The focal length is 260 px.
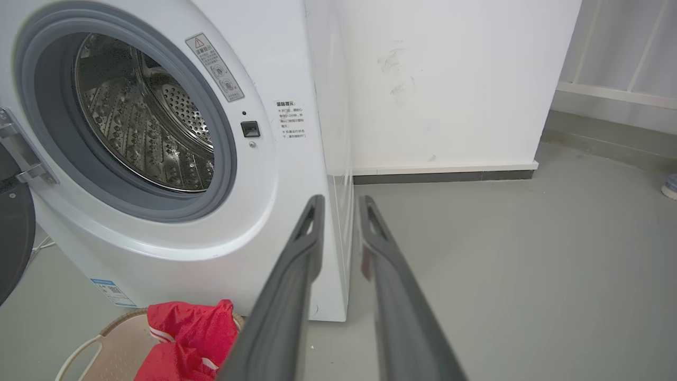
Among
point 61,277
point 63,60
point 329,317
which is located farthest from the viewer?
point 61,277

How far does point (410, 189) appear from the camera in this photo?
3.320 ft

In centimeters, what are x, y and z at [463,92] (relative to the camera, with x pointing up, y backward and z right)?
(30.4, -82.7, 40.0)

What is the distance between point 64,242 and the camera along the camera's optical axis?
1.702ft

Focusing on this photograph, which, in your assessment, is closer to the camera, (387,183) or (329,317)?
(329,317)

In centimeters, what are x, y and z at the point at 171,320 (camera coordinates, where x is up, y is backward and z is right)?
(-25.7, -50.0, -32.2)

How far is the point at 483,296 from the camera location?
611mm

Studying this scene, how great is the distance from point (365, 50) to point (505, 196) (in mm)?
683

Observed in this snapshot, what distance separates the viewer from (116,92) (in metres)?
0.575

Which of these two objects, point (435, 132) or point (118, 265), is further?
point (435, 132)

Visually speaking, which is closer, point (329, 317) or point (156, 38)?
point (156, 38)

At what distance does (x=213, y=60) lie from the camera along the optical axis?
0.309 m

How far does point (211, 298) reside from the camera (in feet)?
1.884

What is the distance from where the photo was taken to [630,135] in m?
1.076

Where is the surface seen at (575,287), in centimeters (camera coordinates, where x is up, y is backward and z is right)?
(-23.4, -59.8, 56.4)

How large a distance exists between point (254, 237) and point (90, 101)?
0.411 m

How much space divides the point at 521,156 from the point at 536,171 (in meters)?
0.152

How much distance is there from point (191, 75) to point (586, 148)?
1503 mm

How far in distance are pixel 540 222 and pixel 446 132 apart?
1.320ft

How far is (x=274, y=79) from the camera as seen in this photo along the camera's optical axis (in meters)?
0.296

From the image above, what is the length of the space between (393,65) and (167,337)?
900 mm

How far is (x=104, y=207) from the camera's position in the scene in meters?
0.478

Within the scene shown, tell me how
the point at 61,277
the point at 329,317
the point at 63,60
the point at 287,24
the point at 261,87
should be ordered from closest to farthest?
the point at 287,24, the point at 261,87, the point at 63,60, the point at 329,317, the point at 61,277
